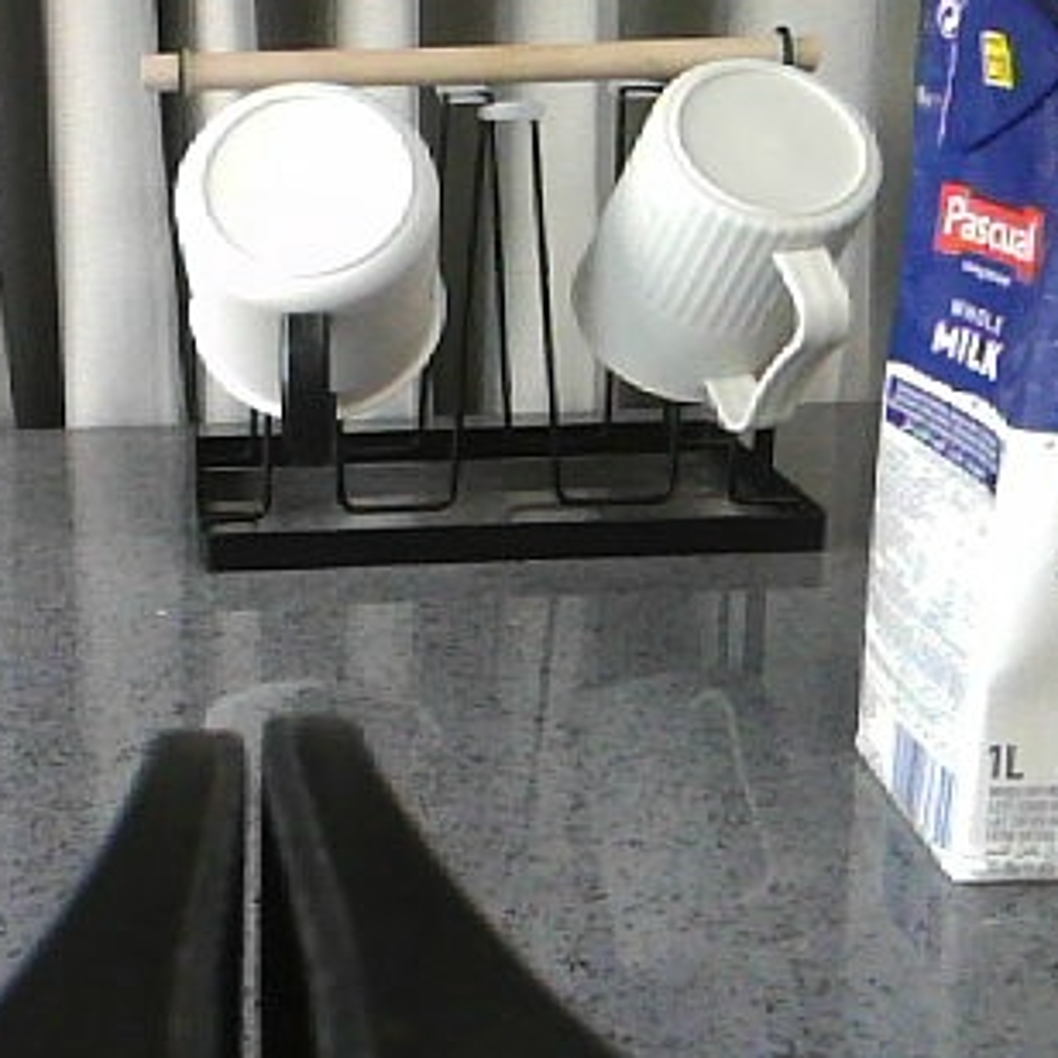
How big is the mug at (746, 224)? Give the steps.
Real size ≈ 11.6 cm
Edges: (667, 396), (814, 78)
Size in pixels = sqrt((814 - 667)^2 + (396 - 78)^2) = 350 px
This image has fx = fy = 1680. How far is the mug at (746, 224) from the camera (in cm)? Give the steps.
Depth = focal length * real size / size in pixels = 1680 * 11.6 / 350 = 55.7 cm
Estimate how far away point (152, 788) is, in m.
0.100
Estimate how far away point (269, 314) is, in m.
0.537
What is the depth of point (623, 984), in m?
0.348
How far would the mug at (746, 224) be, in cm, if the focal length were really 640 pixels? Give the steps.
Depth = focal length * real size / size in pixels = 640 * 11.6 / 350 = 21.2 cm
